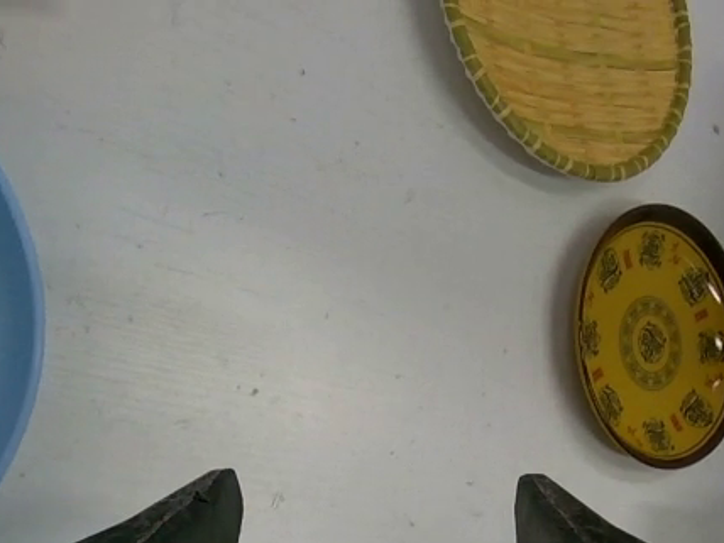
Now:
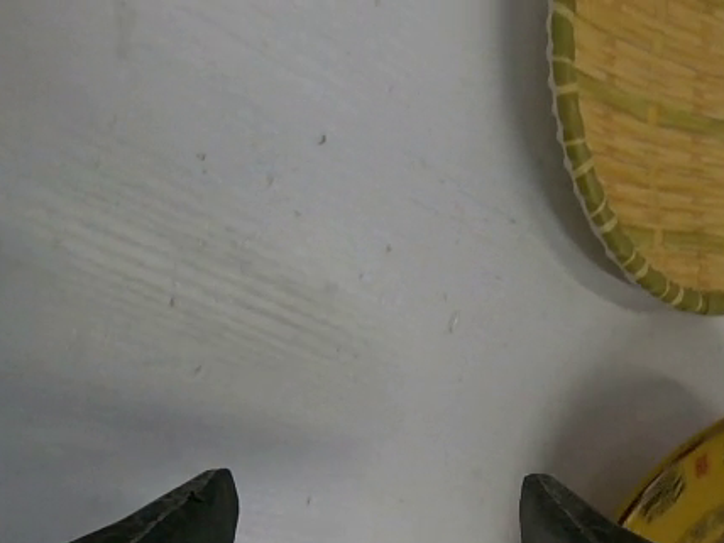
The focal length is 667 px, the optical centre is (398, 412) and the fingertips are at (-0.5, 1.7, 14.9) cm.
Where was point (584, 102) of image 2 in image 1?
[472, 35]
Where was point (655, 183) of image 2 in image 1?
[538, 92]
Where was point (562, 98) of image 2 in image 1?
[455, 30]
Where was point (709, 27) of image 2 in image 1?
out of view
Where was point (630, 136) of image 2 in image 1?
[512, 60]
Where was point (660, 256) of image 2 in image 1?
[551, 138]
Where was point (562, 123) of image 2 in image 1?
[459, 46]
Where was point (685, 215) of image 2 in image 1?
[567, 115]
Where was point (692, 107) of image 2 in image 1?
[557, 43]
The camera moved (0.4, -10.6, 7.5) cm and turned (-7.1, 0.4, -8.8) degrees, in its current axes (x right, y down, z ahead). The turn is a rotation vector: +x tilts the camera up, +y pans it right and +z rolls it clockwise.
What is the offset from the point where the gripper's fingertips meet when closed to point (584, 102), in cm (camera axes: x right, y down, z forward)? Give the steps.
Same point in image 1: (472, 35)
Lens distortion: small
Corrected for the turn = (472, 35) rotated by (7.1, -0.4, 8.8) degrees = (541, -65)
Parallax in y = -65 - 102 = -167 px
Pixels from centre = -65 - 412 = -477 px
Depth = (focal length · move down - pixels from centre · move ahead) / parallax = (667 · (-10.6) - (-477) · 7.5) / (-167) = (-7070.2 - (-3577.5)) / (-167) = -3492.7 / (-167) = 20.9 cm
Right of the camera = (x - centre x) · depth / focal length = (584 - 398) · 20.9 / 667 = 5.8 cm
Down from the camera = (y - centre y) · depth / focal length = (102 - 412) · 20.9 / 667 = -9.7 cm
Offset = (right, down, depth) - fingertips = (5.8, -9.7, 20.9) - (-0.5, 1.7, 14.9) = (6.3, -11.4, 6.0) cm
Is that point where the fingertips would close? no
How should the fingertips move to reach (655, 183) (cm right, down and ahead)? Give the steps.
Same point in image 1: (538, 92)
Lens distortion: small
Corrected for the turn = (538, 92) rotated by (7.1, -0.4, 8.8) degrees = (600, 12)
Parallax in y = 12 - 183 = -171 px
Pixels from centre = 12 - 412 = -400 px
Depth = (focal length · move down - pixels from centre · move ahead) / parallax = (667 · (-10.6) - (-400) · 7.5) / (-171) = (-7070.2 - (-3000)) / (-171) = -4070.2 / (-171) = 23.8 cm
Right of the camera ≈ 9.3 cm
Down from the camera ≈ -8.3 cm
Offset = (right, down, depth) - fingertips = (9.3, -8.3, 23.8) - (-0.5, 1.7, 14.9) = (9.8, -10.0, 8.9) cm
Is that point where the fingertips would close? no
